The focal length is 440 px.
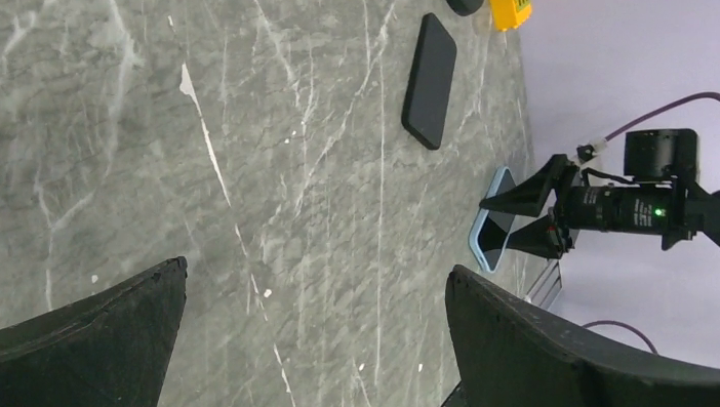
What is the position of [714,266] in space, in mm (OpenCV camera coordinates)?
(548, 98, 711)

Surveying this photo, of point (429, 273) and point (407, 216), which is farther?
point (429, 273)

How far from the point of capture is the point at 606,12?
68.1 cm

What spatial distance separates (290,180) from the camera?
0.358m

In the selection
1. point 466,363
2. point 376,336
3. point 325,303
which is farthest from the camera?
point 376,336

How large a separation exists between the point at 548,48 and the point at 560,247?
1.137 ft

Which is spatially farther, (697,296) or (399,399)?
(697,296)

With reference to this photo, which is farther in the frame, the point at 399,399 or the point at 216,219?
the point at 399,399

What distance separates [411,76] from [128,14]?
29.9 centimetres

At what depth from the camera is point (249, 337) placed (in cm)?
32.5

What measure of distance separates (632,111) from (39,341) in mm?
801

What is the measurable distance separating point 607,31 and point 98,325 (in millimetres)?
785

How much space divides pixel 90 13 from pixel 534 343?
0.281 metres

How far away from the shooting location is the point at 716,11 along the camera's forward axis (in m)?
0.612

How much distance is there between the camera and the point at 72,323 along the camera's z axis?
0.282 ft

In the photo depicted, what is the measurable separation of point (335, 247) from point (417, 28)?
0.889 feet

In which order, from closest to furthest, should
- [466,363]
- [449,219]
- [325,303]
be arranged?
[466,363] < [325,303] < [449,219]

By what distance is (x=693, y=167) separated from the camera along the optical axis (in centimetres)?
50.0

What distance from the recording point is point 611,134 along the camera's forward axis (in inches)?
28.66

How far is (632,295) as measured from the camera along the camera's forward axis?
79.9 centimetres

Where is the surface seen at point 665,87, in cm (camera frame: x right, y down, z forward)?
(44.1, -16.7, 67.0)

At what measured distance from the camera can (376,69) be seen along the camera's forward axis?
1.459ft

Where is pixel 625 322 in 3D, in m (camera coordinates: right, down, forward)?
(0.482, 0.217, 0.822)
